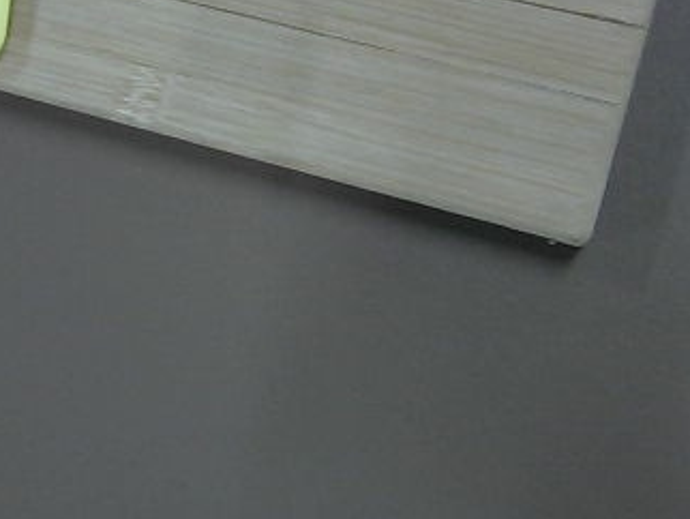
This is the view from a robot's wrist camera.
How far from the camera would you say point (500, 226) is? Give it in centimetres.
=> 28.4
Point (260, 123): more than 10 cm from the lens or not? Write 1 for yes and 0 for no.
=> 1
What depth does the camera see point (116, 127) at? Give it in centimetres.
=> 32.7
